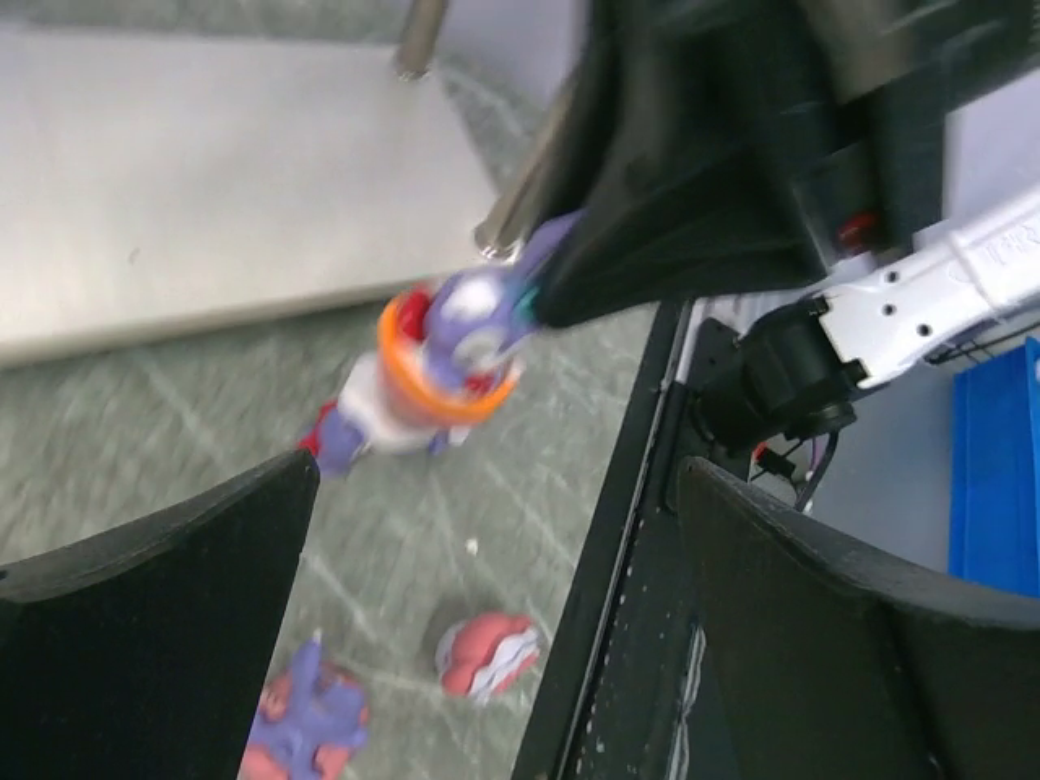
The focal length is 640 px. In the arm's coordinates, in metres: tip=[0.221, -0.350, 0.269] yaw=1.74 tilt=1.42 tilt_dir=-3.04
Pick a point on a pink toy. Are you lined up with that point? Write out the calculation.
Pink toy: at (485, 650)
Where the gripper would land, going straight down: (333, 633)
Offset right in the picture ≈ 0.071 m
Offset up in the picture ≈ -0.011 m
Picture right, in the arm's axes = (cos(yaw), sin(yaw)) = (cos(1.74), sin(1.74)) = (-0.168, 0.986)
Picture up, in the arm's axes = (-sin(yaw), cos(yaw)) = (-0.986, -0.168)
Move = offset right × picture right + offset up × picture up = 0.071 × (-0.168, 0.986) + (-0.011) × (-0.986, -0.168) = (-0.001, 0.072) m
New position = tip + move = (0.221, -0.350) + (-0.001, 0.072) = (0.220, -0.278) m
Distance to move = √((-0.001)² + 0.072²) = 0.072 m
Lined up (within 0.02 m)? 0.072 ≥ 0.02, so no
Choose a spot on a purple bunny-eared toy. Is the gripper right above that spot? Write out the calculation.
Purple bunny-eared toy: at (442, 366)
Where the gripper would land, going straight down: (333, 633)
Offset right in the picture ≈ -0.007 m (measured in the arm's xy plane; from this camera angle, the point appears right of the landing spot)
Offset up in the picture ≈ 0.042 m
Picture right, in the arm's axes = (cos(yaw), sin(yaw)) = (cos(1.74), sin(1.74)) = (-0.168, 0.986)
Picture up, in the arm's axes = (-sin(yaw), cos(yaw)) = (-0.986, -0.168)
Move = offset right × picture right + offset up × picture up = -0.007 × (-0.168, 0.986) + 0.042 × (-0.986, -0.168) = (-0.040, -0.014) m
New position = tip + move = (0.221, -0.350) + (-0.040, -0.014) = (0.181, -0.364) m
Distance to move = √((-0.040)² + (-0.014)²) = 0.042 m
Lined up (within 0.02 m)? 0.042 ≥ 0.02, so no
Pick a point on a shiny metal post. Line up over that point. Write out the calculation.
Shiny metal post: at (424, 23)
Where the gripper would land, going straight down: (333, 633)
Offset right in the picture ≈ -0.015 m (measured in the arm's xy plane; from this camera angle, the point appears right of the landing spot)
Offset up in the picture ≈ 0.376 m
Picture right, in the arm's axes = (cos(yaw), sin(yaw)) = (cos(1.74), sin(1.74)) = (-0.168, 0.986)
Picture up, in the arm's axes = (-sin(yaw), cos(yaw)) = (-0.986, -0.168)
Move = offset right × picture right + offset up × picture up = -0.015 × (-0.168, 0.986) + 0.376 × (-0.986, -0.168) = (-0.368, -0.078) m
New position = tip + move = (0.221, -0.350) + (-0.368, -0.078) = (-0.147, -0.428) m
Distance to move = √((-0.368)² + (-0.078)²) = 0.376 m
Lined up before the move (within 0.02 m)? 0.376 ≥ 0.02, so no
